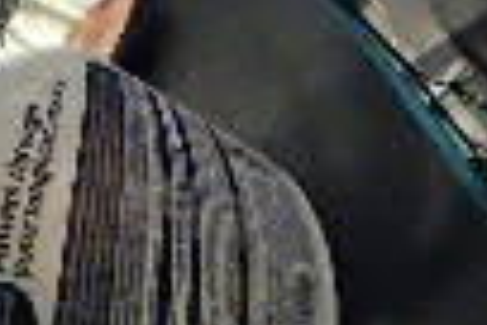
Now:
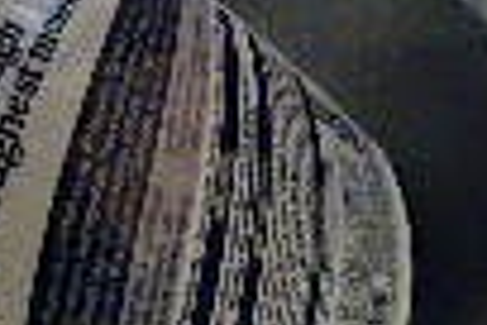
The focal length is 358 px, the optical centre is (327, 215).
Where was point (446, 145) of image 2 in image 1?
[350, 170]
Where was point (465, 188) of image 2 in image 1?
[365, 205]
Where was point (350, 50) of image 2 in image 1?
[279, 91]
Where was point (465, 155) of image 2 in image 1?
[365, 177]
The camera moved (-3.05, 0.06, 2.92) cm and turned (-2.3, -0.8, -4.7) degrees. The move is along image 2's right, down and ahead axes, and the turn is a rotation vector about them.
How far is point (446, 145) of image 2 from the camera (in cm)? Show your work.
In image 1: (350, 170)
Lens distortion: small
With the camera's turn undone = (350, 170) rotated by (2.3, 0.8, 4.7) degrees = (359, 158)
Parallax in x = 359 - 446 = -87 px
Pixels from centre = 359 - 327 = 32 px
Depth = (focal length * move right - pixels from centre * move ahead) / parallax = (358 * (-3.05) - 32 * 2.92) / (-87) = (-1091.9 - 93.44) / (-87) = -1185.34 / (-87) = 13.6 cm
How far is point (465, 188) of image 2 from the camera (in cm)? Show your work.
In image 1: (365, 205)
Lens distortion: too large to triangulate
Depth: about 12.3 cm
